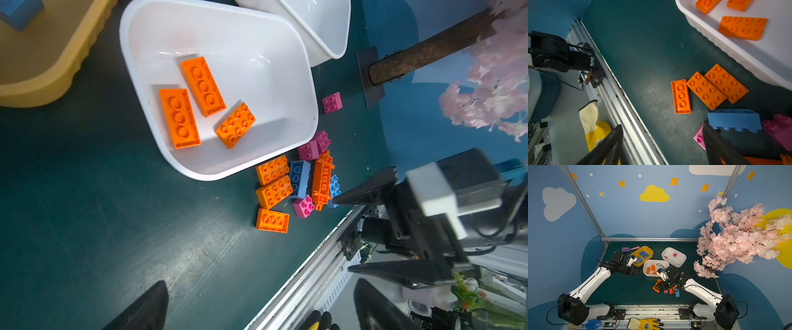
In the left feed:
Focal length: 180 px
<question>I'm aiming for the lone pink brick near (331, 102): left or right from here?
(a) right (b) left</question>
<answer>(a) right</answer>
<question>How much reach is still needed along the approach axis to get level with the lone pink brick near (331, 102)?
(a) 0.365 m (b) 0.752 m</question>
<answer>(a) 0.365 m</answer>
